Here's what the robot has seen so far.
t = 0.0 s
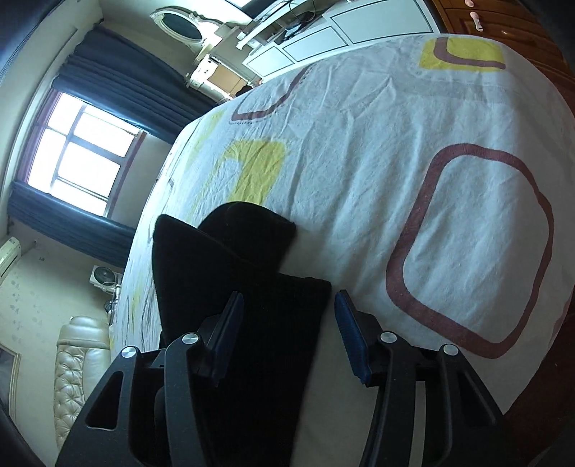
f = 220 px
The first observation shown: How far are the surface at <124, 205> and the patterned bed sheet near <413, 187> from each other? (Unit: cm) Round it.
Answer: approximately 334 cm
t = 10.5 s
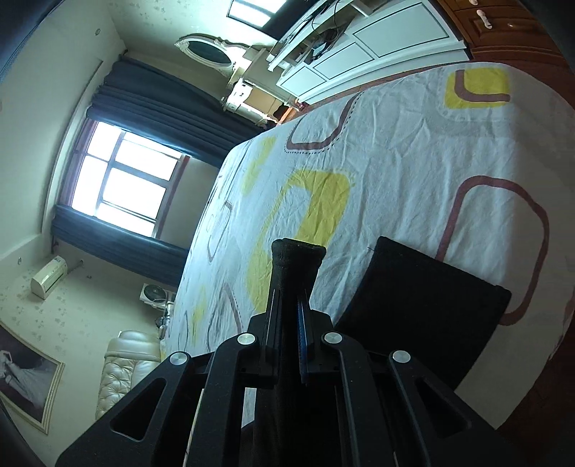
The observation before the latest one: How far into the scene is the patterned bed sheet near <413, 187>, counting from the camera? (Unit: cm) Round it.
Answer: approximately 12 cm
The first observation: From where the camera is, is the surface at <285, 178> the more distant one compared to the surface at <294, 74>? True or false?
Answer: false
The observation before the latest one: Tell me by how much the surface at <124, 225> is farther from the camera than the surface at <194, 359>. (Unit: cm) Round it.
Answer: approximately 241 cm
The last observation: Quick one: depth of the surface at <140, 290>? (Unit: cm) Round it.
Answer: approximately 272 cm
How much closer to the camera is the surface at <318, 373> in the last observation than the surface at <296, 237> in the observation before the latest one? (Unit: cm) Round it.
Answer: 12 cm
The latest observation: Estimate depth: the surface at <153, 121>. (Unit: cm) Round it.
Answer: approximately 221 cm
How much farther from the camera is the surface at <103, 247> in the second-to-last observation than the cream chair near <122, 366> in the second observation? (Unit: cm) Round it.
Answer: 100 cm
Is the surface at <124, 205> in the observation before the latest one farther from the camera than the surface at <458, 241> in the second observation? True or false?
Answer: true
